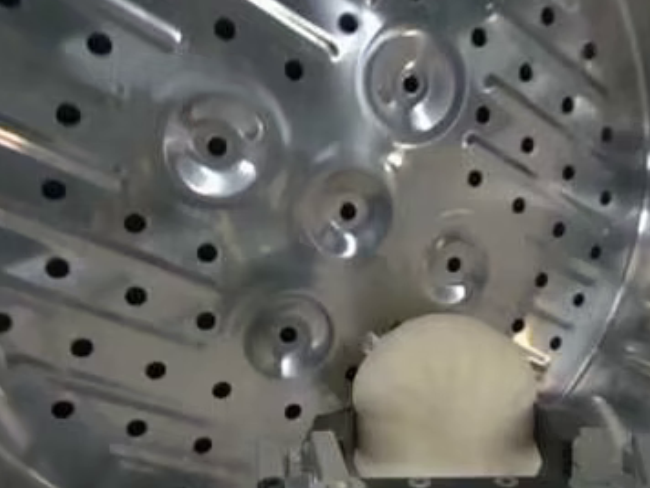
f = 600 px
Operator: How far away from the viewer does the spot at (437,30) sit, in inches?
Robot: 8.7in
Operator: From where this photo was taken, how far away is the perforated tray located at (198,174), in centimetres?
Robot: 21.0cm
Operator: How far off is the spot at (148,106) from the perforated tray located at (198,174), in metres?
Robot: 0.025m
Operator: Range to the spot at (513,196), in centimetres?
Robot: 24.4cm
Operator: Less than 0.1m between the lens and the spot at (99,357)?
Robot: No
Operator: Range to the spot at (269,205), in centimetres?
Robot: 21.8cm
